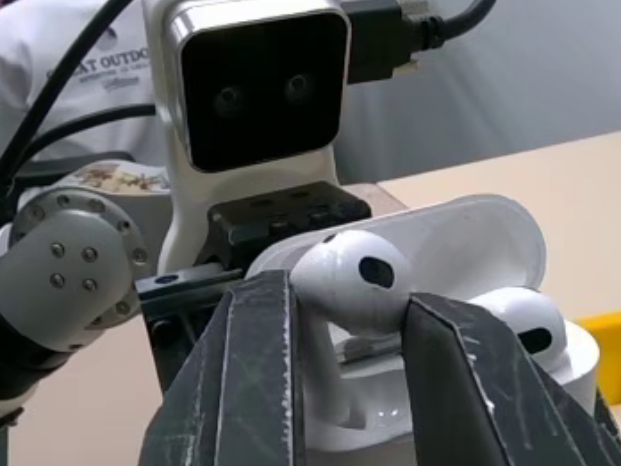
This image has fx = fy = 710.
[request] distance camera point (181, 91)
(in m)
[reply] About 0.163 metres.
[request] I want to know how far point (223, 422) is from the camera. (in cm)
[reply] About 6.3 centimetres.
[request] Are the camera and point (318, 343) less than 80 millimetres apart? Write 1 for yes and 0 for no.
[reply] 0
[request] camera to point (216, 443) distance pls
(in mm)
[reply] The depth is 62 millimetres.
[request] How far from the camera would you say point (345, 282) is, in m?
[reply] The depth is 0.098 metres.
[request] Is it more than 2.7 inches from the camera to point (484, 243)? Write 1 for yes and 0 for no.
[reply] 1
